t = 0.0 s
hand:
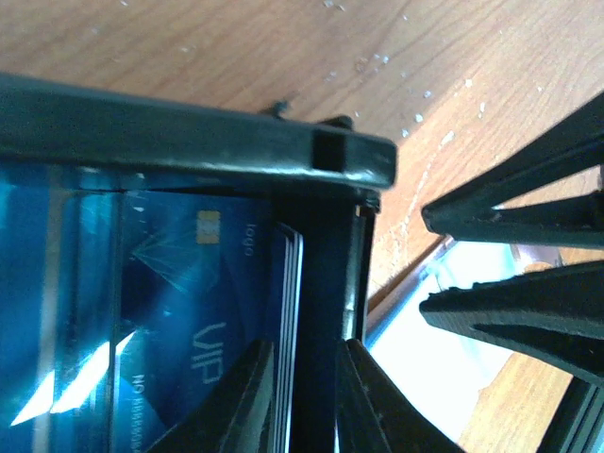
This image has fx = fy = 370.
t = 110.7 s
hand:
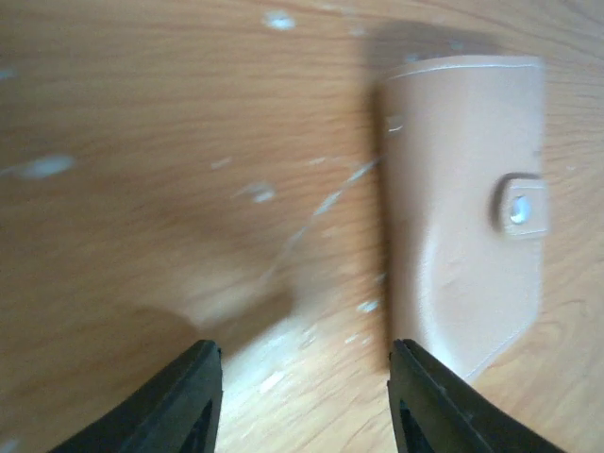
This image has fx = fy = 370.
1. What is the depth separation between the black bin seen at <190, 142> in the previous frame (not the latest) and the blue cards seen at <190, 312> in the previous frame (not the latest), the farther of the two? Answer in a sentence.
Depth difference is 6.8cm.
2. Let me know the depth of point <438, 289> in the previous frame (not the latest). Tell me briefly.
Looks like 19.3cm.
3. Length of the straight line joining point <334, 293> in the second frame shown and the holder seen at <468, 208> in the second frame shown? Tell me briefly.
About 5.4cm, straight-line.
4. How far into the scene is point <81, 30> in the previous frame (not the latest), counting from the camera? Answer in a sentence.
It's roughly 10.8cm from the lens.
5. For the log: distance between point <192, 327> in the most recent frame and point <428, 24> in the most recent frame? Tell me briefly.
Roughly 13.6cm in a straight line.
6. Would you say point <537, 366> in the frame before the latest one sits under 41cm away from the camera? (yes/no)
Yes
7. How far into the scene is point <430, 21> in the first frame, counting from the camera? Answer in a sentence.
It's roughly 18.2cm from the lens.
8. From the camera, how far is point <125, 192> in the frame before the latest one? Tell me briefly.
10.5cm.
